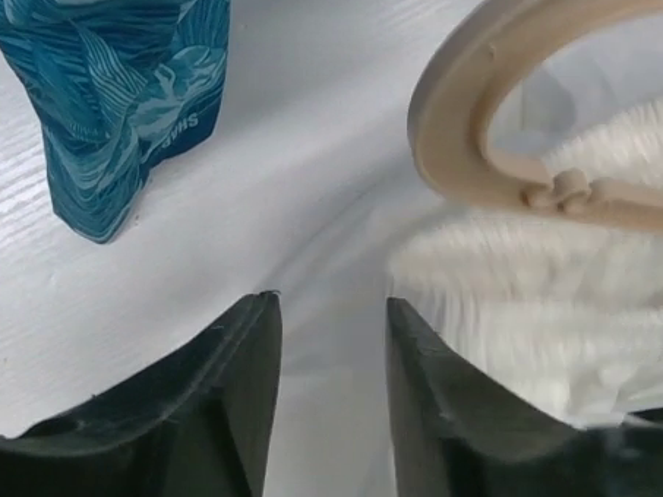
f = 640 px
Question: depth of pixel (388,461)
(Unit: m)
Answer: 0.319 m.

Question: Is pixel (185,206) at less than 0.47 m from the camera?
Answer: Yes.

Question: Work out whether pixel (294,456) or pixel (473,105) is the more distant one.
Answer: Pixel (294,456).

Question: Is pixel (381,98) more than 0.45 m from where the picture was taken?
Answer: No.

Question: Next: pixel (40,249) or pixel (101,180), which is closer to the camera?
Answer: Pixel (101,180).

